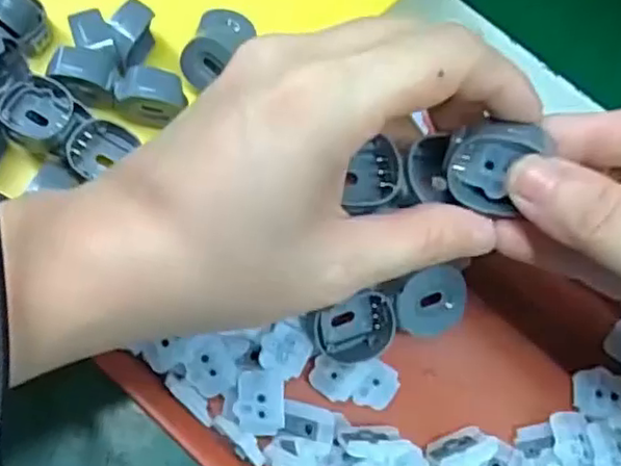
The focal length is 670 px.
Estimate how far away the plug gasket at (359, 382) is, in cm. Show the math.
Opposite edges: (310, 371), (399, 388)
True size ≈ 3.2 cm
Size in the image = √((399 - 310)² + (388 - 371)²) = 91 px
Distance = focal length · true size / size in the image = 670 · 3.2 / 91 = 23.6 cm
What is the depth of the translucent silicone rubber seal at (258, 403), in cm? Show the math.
Opposite edges: (258, 369), (258, 436)
True size ≈ 2.3 cm
Size in the image = 436 - 369 = 67 px
Distance = focal length · true size / size in the image = 670 · 2.3 / 67 = 23.0 cm
